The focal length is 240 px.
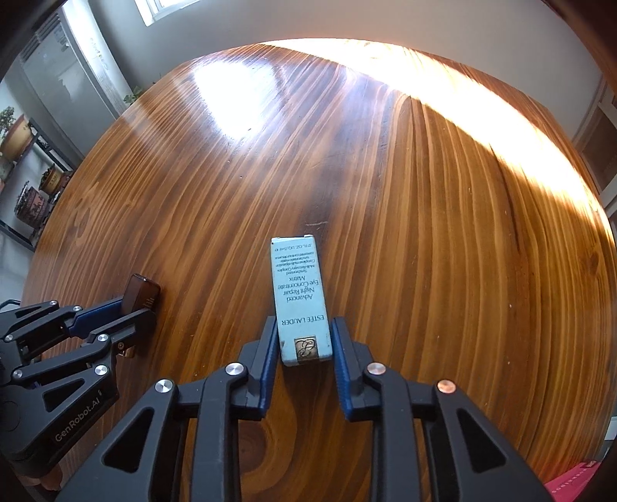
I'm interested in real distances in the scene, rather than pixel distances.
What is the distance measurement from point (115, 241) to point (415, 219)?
0.227 meters

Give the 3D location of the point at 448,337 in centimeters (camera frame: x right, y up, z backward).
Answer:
(7.5, -3.8, -10.3)

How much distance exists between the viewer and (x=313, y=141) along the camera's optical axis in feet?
0.550

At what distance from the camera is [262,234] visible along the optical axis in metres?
0.138

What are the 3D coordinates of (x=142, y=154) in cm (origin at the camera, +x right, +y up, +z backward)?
(-18.0, 12.3, -19.8)

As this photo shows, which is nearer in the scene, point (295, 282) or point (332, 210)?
point (295, 282)

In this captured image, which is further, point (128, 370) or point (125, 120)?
point (125, 120)

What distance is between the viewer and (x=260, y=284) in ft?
0.410

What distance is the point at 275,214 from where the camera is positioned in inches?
5.60

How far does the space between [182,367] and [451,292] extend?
0.507 ft

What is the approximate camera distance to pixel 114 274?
0.455ft

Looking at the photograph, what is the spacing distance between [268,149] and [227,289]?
113mm

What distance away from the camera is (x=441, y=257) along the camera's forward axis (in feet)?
0.397

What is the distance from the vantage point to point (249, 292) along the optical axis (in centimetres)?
12.4

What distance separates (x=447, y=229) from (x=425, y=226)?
0.016 metres

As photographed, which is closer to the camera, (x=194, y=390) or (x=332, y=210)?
(x=194, y=390)

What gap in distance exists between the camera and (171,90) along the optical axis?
0.282 m

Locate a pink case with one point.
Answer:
(575, 483)
